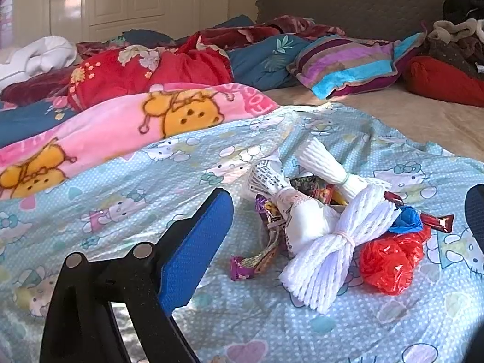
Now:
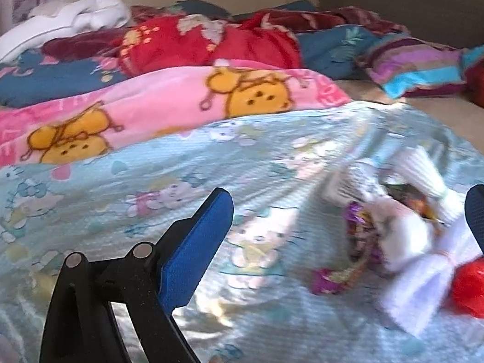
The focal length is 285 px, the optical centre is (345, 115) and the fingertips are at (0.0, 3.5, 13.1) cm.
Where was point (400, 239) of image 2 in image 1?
[297, 224]
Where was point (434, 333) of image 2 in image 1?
[345, 310]
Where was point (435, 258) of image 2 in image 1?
[331, 238]
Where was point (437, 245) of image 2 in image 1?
[336, 226]
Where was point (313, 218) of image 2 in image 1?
[236, 216]
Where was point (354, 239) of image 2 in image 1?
[267, 229]
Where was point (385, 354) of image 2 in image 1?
[295, 330]
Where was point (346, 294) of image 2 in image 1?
[260, 278]
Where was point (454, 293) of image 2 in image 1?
[361, 271]
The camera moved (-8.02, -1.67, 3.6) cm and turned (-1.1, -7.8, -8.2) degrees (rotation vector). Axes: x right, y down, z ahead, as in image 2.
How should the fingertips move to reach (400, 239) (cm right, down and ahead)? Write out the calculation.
In image 1: (297, 224)
Lens distortion: too large to triangulate
Depth by eye: about 25.5 cm
Right of the camera: about 5.4 cm
Down from the camera: about 12.2 cm
From the fingertips = (right, down, depth) - fingertips = (5.4, 12.2, 25.5) - (0.0, 3.5, 13.1) = (5.4, 8.7, 12.4) cm
Between the fingers? no
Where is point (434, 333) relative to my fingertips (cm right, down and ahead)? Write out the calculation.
In image 1: (345, 310)
Lens distortion: too large to triangulate
Depth by eye: about 20.1 cm
Right of the camera: about 8.5 cm
Down from the camera: about 20.7 cm
From the fingertips = (right, down, depth) - fingertips = (8.5, 20.7, 20.1) - (0.0, 3.5, 13.1) = (8.5, 17.2, 7.0) cm
Between the fingers? no
